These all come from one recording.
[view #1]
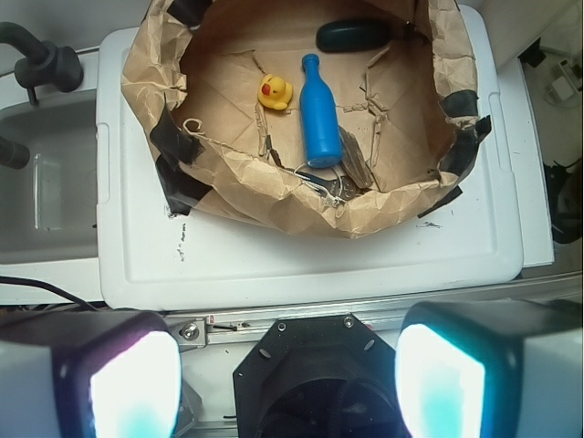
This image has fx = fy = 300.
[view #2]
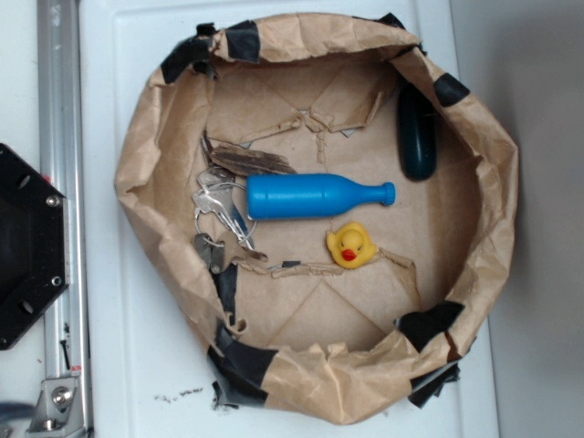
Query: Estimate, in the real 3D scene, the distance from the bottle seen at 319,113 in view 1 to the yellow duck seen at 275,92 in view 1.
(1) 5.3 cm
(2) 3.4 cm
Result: 1
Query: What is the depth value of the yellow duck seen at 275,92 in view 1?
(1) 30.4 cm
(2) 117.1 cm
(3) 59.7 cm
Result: 1
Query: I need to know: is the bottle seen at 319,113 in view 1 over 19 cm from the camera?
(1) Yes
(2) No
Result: 1
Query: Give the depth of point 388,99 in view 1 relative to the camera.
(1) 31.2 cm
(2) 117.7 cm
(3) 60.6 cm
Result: 1
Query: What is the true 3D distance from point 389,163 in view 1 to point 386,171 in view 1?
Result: 0.8 cm
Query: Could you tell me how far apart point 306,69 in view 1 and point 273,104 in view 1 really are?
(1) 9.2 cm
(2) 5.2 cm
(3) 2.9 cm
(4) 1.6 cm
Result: 2
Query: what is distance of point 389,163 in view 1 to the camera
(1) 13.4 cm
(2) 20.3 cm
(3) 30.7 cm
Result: 3
